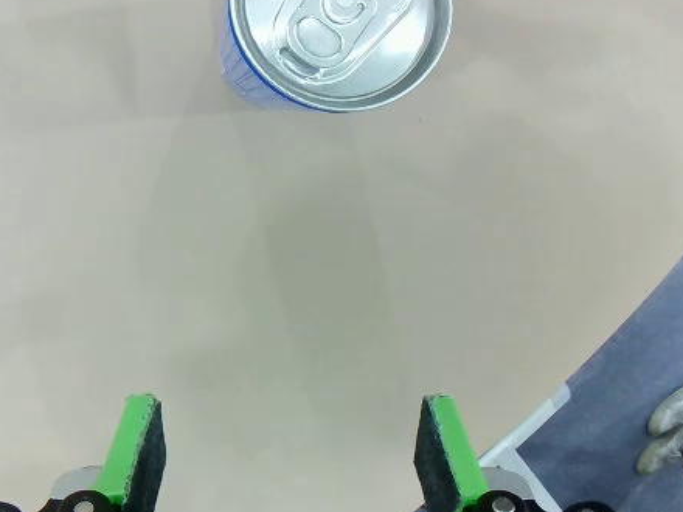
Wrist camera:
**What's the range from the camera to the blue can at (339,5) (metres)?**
0.121 metres

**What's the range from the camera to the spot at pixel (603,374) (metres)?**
1.439 metres

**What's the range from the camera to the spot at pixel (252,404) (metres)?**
0.284 metres

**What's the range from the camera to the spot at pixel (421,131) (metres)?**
0.266 metres

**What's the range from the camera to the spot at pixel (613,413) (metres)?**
1.495 metres

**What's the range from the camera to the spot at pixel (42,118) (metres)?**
0.224 metres

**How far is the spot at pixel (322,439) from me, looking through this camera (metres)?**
0.299 metres

